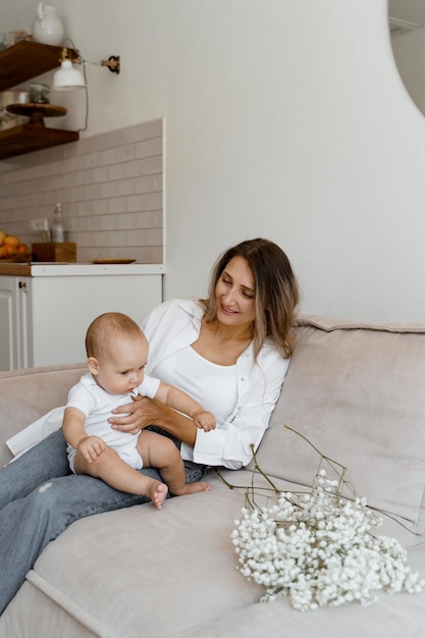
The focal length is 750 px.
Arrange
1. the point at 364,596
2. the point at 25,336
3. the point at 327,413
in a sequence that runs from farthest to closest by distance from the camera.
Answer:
the point at 25,336 > the point at 327,413 > the point at 364,596

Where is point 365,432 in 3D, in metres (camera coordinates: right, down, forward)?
(0.37, 0.27, 1.79)

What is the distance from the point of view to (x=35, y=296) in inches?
124

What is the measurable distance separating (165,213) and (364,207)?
122cm

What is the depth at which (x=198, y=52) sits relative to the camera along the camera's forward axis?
3193mm

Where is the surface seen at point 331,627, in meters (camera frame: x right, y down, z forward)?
(0.19, 0.49, 1.19)

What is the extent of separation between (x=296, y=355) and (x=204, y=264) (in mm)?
1224

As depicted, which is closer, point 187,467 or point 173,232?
point 187,467

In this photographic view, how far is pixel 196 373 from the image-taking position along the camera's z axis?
2086mm

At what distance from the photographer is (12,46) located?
396 cm

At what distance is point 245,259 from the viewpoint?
2.07 metres

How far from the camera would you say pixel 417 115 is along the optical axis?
2.30 m

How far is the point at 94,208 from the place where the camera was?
395cm

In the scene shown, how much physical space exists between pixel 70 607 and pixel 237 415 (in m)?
0.78

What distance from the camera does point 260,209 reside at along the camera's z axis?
2895 millimetres

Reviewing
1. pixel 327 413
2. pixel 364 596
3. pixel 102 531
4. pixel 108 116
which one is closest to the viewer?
pixel 364 596

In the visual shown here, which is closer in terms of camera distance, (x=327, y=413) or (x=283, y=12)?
(x=327, y=413)

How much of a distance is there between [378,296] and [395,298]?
0.07m

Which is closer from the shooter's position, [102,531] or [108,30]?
[102,531]

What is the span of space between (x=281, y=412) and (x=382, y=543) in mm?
754

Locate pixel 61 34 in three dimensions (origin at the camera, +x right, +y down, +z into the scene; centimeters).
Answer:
(-80, -152, 399)

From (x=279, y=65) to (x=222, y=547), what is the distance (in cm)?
191

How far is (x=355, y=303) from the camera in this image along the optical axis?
8.27 ft
